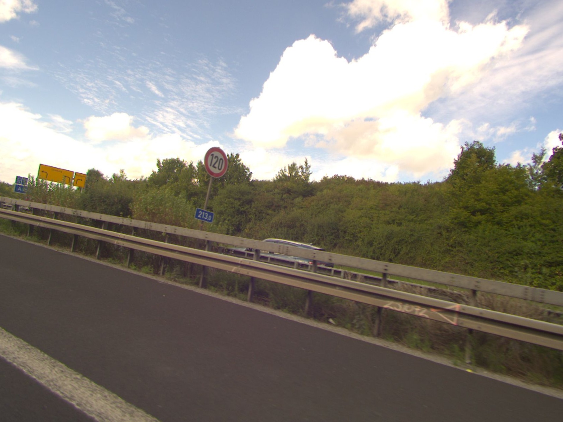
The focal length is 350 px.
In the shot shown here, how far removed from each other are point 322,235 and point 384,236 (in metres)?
7.10

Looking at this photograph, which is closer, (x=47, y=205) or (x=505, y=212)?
(x=47, y=205)

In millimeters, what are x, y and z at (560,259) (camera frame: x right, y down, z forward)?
(19488, 3245, 24960)

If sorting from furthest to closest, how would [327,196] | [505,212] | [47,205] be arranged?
[327,196] > [505,212] > [47,205]

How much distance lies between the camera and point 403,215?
33.5m

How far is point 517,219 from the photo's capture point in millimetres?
28121

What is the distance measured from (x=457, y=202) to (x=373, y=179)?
24.0 m

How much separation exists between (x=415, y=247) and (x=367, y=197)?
1179cm

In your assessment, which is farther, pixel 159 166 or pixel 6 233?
pixel 159 166

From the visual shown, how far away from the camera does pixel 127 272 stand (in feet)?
26.2

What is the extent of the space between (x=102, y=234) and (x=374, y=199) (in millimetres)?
33313

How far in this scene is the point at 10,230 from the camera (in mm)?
12255

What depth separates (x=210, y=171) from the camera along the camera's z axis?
8.56 meters

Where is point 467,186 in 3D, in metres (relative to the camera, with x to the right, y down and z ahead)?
(16.65, -2.08, 31.86)

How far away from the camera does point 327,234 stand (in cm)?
3524

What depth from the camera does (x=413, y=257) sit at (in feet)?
98.4

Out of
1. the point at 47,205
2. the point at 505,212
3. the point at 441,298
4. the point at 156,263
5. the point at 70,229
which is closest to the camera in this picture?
the point at 441,298

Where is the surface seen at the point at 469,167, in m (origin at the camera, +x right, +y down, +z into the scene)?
(16.78, -3.68, 31.72)

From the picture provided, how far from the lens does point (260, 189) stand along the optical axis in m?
47.8

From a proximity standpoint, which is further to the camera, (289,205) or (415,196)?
(289,205)

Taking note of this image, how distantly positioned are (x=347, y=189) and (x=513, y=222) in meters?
18.8

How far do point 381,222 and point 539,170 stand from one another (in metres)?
13.2

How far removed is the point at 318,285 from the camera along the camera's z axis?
6.18 m
